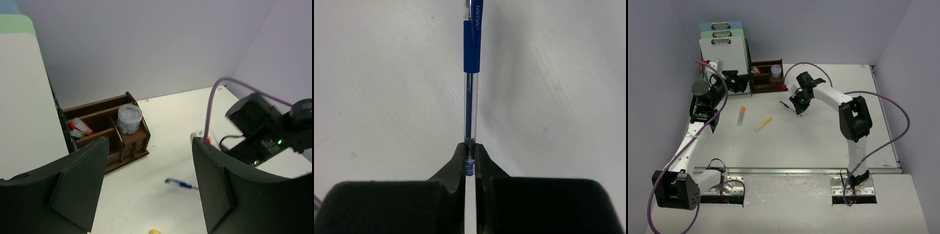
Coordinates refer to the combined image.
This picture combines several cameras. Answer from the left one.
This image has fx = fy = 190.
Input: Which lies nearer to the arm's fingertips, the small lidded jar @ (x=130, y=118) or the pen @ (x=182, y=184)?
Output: The small lidded jar.
